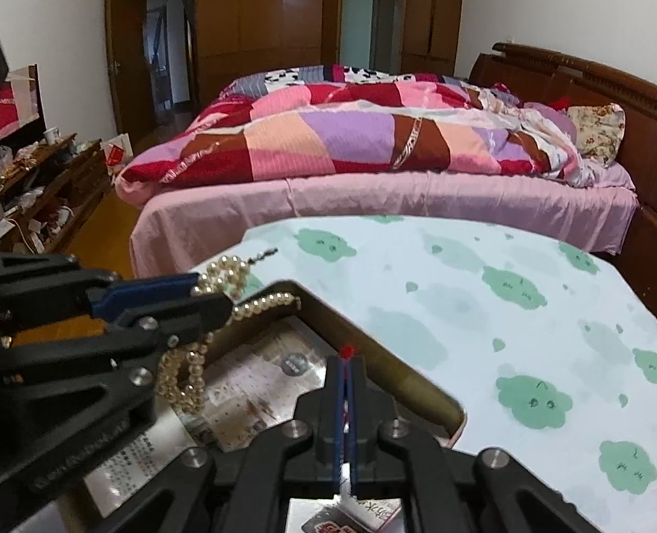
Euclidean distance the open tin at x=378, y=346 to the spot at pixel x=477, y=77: 9 feet
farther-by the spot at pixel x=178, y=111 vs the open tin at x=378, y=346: 12 feet
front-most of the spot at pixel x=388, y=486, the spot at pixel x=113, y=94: the spot at pixel x=388, y=486
